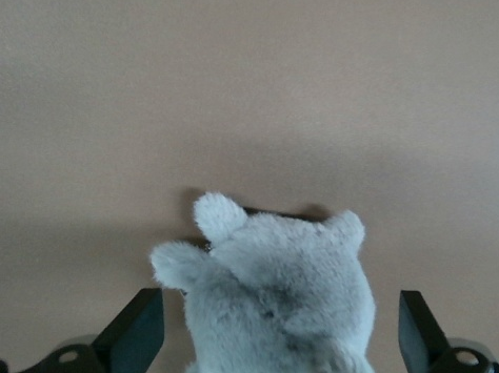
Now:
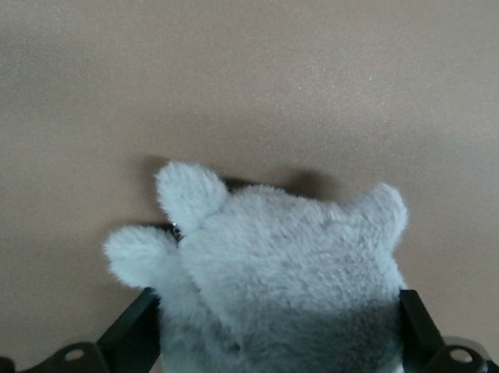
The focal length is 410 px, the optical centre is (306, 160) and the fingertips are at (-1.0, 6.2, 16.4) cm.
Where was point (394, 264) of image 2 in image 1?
[359, 265]
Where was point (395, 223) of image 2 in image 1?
[358, 235]
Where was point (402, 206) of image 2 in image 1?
[361, 225]
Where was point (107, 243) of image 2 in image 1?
[152, 256]
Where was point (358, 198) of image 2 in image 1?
[333, 219]
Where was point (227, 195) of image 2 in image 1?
[248, 217]
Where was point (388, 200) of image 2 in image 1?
[353, 220]
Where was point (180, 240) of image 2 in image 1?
[210, 250]
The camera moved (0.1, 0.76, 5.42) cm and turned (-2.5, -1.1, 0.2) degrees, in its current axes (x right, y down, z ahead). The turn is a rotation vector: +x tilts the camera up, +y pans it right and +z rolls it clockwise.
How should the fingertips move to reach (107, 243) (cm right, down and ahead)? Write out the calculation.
Same point in image 1: (152, 256)
Lens distortion: small
With the camera's turn undone = (152, 256) rotated by (2.5, 1.1, -0.2) degrees = (163, 237)
Parallax in x = 163 - 107 = 56 px
Pixels from centre = 163 - 306 = -143 px
Depth = (focal length * move right - pixels from centre * move ahead) / parallax = (410 * 0.1 - (-143) * 5.42) / 56 = (41 - (-775.06)) / 56 = 816.06 / 56 = 14.6 cm
Right of the camera = (x - centre x) * depth / focal length = (107 - 306) * 14.6 / 410 = -7.1 cm
Down from the camera = (y - centre y) * depth / focal length = (243 - 160) * 14.6 / 410 = 3.0 cm
From the fingertips = (right, down, depth) - fingertips = (-7.1, 3.0, 14.6) - (-1.0, 6.2, 16.4) = (-6.1, -3.2, -1.8) cm
Between the fingers? no
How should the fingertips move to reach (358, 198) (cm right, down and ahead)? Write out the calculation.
Same point in image 1: (333, 219)
Lens distortion: small, but the parallax is too slight for a reliable depth
Estimated depth ≈ 14.9 cm
Right of the camera = (x - centre x) * depth / focal length = (358 - 306) * 14.9 / 410 = 1.9 cm
Down from the camera = (y - centre y) * depth / focal length = (198 - 160) * 14.9 / 410 = 1.4 cm
From the fingertips = (right, down, depth) - fingertips = (1.9, 1.4, 14.9) - (-1.0, 6.2, 16.4) = (2.9, -4.8, -1.5) cm
Between the fingers? no
